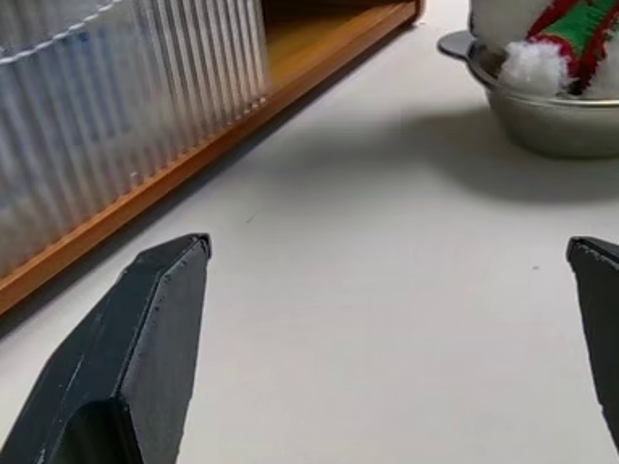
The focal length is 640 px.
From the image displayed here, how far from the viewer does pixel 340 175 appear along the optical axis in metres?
0.321

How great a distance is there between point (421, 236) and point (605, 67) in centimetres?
12.5

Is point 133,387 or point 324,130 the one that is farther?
point 324,130

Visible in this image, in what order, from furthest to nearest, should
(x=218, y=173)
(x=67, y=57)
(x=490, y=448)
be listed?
(x=218, y=173), (x=67, y=57), (x=490, y=448)

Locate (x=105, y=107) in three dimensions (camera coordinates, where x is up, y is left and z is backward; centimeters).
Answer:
(5.0, 8.1, -25.9)

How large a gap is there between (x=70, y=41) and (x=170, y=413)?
0.193 meters

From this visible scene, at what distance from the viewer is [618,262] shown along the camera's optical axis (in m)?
0.094

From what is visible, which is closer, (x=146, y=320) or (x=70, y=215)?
(x=146, y=320)

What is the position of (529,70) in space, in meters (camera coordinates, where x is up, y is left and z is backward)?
(0.077, -0.105, -0.297)

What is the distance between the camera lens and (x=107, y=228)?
0.272 meters

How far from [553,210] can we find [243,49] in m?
0.169

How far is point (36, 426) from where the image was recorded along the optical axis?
6.7cm

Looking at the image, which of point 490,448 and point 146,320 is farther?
point 490,448

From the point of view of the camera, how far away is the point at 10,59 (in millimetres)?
220

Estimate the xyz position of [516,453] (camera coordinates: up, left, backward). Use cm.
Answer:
(-6.2, -5.8, -17.6)

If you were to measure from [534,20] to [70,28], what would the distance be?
0.222m

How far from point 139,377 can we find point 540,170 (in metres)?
0.271

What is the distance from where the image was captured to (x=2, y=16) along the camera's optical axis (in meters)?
0.215

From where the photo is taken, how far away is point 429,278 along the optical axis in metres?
0.247

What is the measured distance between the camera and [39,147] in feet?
0.783

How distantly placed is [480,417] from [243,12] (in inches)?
8.74

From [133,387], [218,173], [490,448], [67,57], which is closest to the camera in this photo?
[133,387]

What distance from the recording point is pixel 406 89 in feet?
1.339
